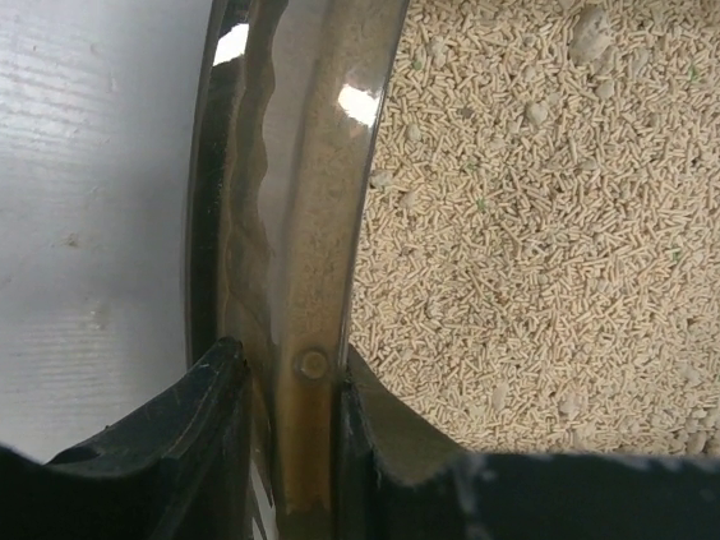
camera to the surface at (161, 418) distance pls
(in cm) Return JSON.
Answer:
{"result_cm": 8.7}
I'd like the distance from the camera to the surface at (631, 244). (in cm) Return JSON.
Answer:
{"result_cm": 22.8}
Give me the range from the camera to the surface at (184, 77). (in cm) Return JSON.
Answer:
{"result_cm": 21.5}
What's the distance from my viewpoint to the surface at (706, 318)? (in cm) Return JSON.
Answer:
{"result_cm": 24.8}
